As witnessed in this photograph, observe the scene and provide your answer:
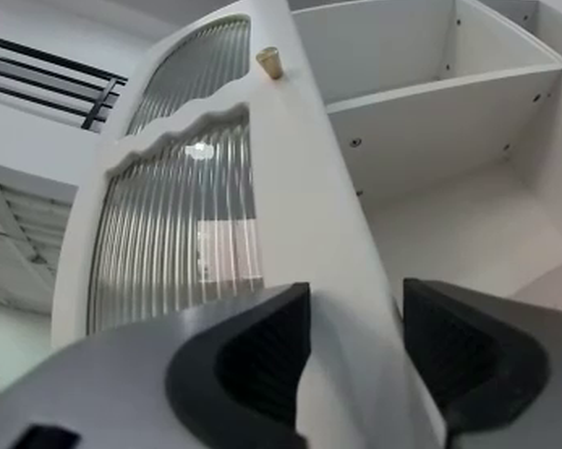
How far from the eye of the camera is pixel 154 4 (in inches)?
99.83

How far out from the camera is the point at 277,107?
15.2 centimetres

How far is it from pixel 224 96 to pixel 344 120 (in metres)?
0.130

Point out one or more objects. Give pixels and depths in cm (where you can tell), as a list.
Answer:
- shelves [459, 133]: 27.6 cm
- cabinet door [183, 222]

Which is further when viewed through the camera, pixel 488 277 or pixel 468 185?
pixel 468 185

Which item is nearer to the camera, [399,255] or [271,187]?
[271,187]

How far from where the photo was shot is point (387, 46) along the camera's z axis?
426mm

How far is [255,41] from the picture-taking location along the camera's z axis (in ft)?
0.663

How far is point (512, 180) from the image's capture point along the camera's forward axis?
0.342 meters

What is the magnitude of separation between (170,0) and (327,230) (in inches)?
169.52

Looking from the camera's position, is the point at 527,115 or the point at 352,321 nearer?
the point at 352,321

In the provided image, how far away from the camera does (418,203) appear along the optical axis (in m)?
0.397

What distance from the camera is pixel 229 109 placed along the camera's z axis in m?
0.174

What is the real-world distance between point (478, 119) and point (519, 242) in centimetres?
24.6

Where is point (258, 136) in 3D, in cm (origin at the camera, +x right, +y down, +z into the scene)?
(-1.6, -5.5, 15.3)

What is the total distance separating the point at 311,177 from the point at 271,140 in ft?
0.127

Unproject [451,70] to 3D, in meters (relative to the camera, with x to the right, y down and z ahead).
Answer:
(0.421, -0.387, 0.439)

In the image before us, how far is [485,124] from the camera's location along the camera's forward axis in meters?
0.260
